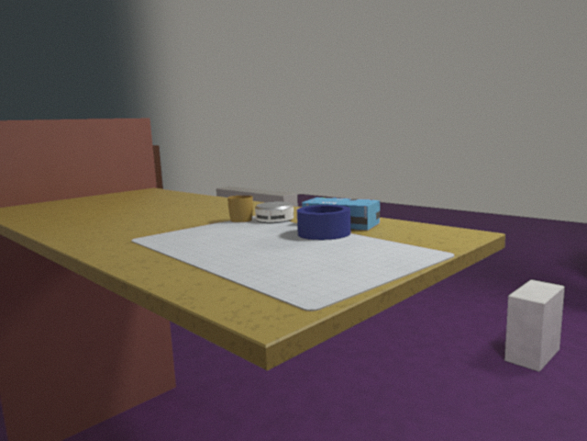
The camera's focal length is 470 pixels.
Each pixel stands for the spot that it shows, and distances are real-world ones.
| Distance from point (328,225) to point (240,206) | 25.6 cm |
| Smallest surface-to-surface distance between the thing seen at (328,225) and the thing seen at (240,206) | 16.0 cm |
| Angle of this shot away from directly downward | 79° |
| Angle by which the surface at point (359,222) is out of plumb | 0° |
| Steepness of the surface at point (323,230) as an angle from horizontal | 90° |
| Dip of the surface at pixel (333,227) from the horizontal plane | 90° |
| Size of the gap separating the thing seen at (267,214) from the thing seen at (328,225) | 9.2 cm |
